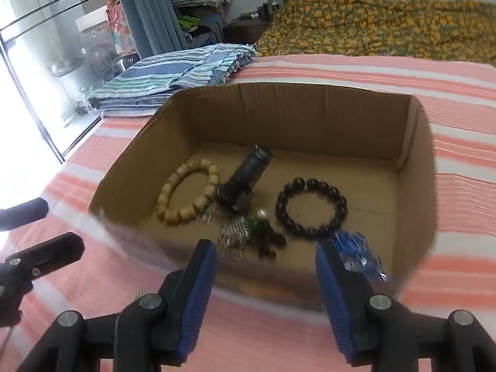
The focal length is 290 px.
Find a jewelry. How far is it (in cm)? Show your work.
Position in the image: (294, 187)
Opposite edges: (276, 199), (345, 217)
Size in the image = sqrt((345 - 276)**2 + (217 - 199)**2) = 71 px
True size ~ 7.4 cm
Distance = focal length * true size / size in the image = 290 * 7.4 / 71 = 30.2 cm
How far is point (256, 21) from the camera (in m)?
2.191
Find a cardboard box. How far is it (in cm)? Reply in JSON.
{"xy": [362, 141], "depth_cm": 31.5}
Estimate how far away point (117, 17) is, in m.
1.488
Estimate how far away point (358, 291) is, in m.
0.083
